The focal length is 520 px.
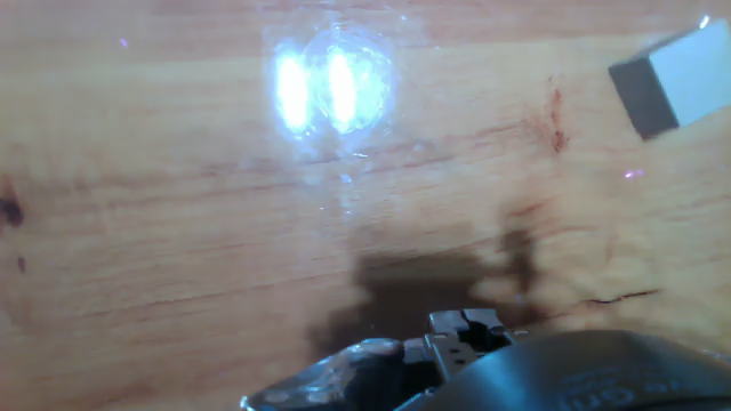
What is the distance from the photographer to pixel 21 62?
0.752 ft
